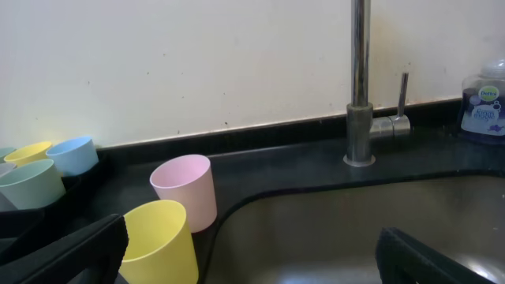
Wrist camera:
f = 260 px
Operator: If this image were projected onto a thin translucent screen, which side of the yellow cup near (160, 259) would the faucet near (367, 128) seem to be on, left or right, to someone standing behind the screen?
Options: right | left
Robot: left
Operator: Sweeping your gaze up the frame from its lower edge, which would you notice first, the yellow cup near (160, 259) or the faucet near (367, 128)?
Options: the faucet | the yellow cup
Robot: the yellow cup
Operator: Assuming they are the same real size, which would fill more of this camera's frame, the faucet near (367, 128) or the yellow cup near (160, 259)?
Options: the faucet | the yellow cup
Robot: the yellow cup
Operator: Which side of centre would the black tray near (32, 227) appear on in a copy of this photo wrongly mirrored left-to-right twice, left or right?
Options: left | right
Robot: left
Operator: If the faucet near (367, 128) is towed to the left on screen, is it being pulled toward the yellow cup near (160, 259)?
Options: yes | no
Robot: yes
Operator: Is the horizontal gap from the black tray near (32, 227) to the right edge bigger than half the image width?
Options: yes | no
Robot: yes
